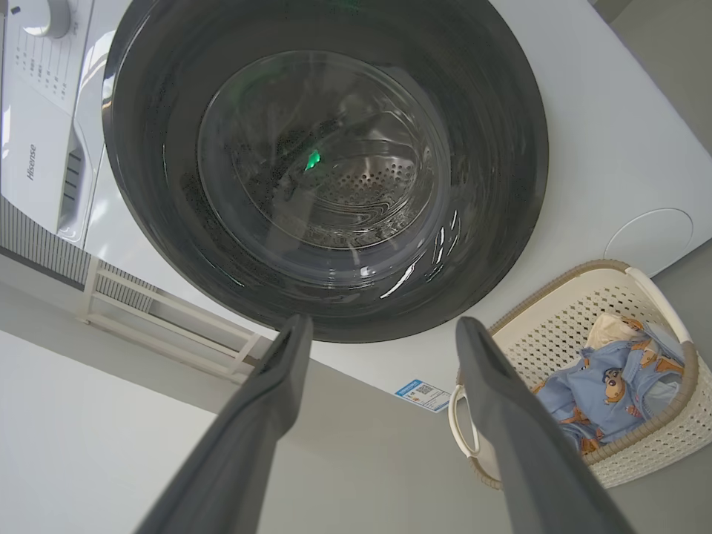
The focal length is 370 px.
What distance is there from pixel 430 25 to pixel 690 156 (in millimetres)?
323

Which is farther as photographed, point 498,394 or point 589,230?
point 589,230

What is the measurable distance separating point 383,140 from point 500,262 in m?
0.202

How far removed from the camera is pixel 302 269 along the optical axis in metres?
0.535

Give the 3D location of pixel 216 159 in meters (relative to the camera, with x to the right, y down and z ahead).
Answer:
(-0.166, -0.130, 0.445)

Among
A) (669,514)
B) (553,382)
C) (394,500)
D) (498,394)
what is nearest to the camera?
(498,394)

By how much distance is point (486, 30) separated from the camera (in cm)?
28.2

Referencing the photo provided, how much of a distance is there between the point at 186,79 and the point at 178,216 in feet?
0.542

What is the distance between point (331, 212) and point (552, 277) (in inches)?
12.35

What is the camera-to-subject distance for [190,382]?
5.560 ft

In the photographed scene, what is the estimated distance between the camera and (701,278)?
0.443 meters

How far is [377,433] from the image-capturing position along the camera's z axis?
2.915ft

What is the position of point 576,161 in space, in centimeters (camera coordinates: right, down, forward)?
(24.2, -11.6, 38.6)

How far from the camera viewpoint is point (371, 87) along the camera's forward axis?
1.224ft

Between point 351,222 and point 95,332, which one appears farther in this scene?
point 95,332

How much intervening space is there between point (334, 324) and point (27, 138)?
44.3cm

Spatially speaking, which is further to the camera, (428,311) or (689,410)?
(428,311)

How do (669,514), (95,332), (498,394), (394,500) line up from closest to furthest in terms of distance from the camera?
(498,394) → (669,514) → (394,500) → (95,332)

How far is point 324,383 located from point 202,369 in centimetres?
83.5

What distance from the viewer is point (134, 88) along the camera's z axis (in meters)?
0.353

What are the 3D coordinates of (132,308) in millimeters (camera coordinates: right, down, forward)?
(-945, 175, 1578)

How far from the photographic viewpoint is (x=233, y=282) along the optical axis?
1.679ft

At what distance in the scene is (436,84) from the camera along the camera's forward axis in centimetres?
33.4
